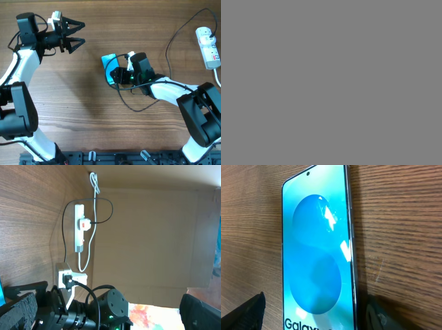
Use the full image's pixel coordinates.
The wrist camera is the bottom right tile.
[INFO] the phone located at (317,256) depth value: 11.3 centimeters
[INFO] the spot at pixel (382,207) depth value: 10.4 centimeters
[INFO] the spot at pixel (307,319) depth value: 11.3 centimeters
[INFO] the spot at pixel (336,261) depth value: 10.4 centimeters
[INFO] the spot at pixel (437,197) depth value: 9.0 centimeters
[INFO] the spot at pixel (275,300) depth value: 14.6 centimeters
